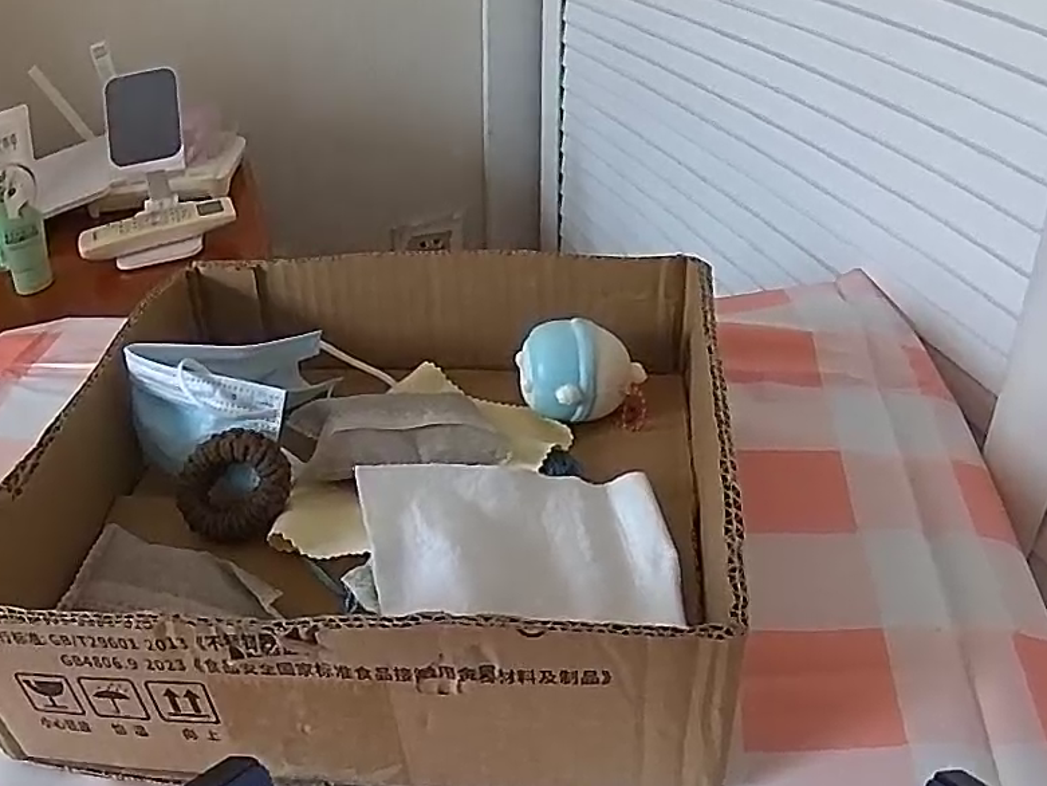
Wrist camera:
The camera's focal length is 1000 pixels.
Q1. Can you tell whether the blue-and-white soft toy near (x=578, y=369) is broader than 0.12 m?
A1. No.

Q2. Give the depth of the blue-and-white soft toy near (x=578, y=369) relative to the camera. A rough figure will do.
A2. Roughly 42 cm.

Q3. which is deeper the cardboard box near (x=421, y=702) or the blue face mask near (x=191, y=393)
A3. The blue face mask.

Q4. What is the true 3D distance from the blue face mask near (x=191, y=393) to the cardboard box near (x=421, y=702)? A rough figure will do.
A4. Roughly 18 cm.

